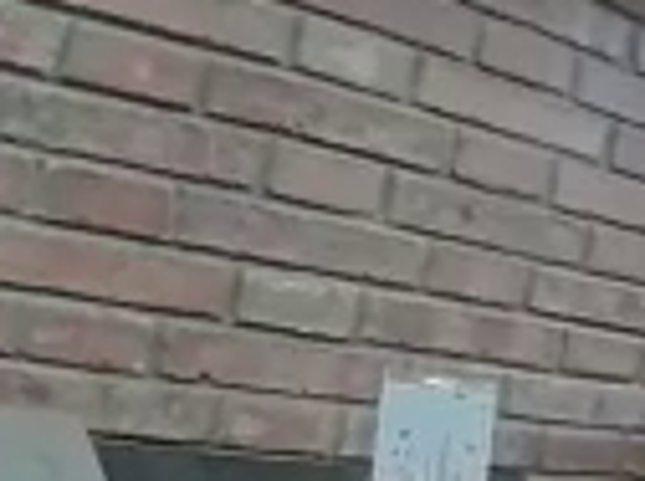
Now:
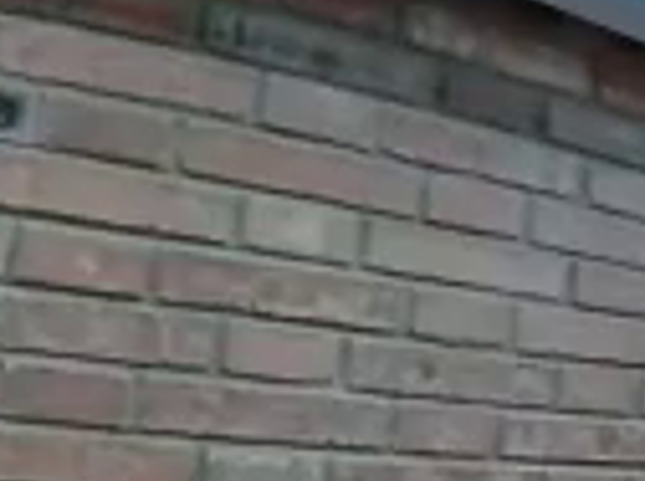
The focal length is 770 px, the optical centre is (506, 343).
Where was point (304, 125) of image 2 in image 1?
out of view
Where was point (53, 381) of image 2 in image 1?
[95, 186]
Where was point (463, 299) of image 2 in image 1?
[506, 148]
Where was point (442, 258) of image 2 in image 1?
[491, 104]
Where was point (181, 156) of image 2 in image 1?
out of view
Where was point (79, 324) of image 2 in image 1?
[126, 130]
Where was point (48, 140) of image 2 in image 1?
out of view
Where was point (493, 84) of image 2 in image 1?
out of view
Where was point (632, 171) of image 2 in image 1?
out of view
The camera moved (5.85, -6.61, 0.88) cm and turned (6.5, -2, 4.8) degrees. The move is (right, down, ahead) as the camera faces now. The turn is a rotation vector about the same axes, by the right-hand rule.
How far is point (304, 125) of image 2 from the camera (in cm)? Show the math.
In image 1: out of view, so can't triangulate
Depth by eye ≈ 69.5 cm
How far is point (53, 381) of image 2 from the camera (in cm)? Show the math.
In image 1: (95, 186)
Lens distortion: too large to triangulate
Depth by eye ≈ 60.6 cm
